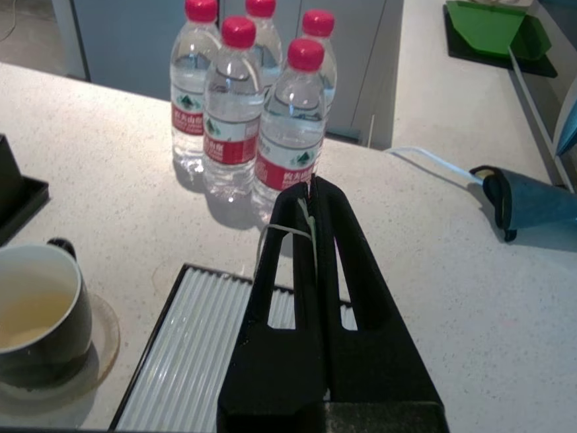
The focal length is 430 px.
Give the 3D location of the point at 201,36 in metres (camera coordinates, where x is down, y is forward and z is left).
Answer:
(-0.181, 0.422, 0.087)

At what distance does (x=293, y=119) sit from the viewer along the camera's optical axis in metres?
0.395

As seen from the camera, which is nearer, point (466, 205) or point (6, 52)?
point (466, 205)

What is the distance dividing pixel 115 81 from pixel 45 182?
1.520 meters

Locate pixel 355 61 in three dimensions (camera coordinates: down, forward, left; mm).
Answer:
(-580, 1595, -248)

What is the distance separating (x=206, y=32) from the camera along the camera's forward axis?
42.3cm

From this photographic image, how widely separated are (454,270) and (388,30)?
1.238m

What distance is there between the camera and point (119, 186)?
507 millimetres

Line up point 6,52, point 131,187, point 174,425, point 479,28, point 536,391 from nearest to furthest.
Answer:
point 174,425
point 536,391
point 131,187
point 479,28
point 6,52

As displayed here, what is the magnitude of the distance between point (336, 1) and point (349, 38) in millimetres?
138

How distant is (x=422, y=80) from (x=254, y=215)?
466mm

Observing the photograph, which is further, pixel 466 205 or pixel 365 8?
pixel 365 8

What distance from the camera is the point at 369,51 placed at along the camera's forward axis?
155.5 centimetres

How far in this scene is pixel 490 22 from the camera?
0.986 meters

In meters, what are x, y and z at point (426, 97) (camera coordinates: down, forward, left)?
(-0.205, 0.737, -0.237)

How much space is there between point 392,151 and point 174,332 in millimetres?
469

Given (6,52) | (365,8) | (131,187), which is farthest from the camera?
(6,52)

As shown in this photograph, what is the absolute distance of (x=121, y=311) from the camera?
39.9 cm

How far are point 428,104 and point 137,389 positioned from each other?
659mm

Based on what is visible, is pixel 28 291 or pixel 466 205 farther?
pixel 466 205

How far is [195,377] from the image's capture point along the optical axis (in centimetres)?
21.2

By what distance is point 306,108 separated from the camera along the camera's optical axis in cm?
39.1

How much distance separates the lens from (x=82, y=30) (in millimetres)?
1694
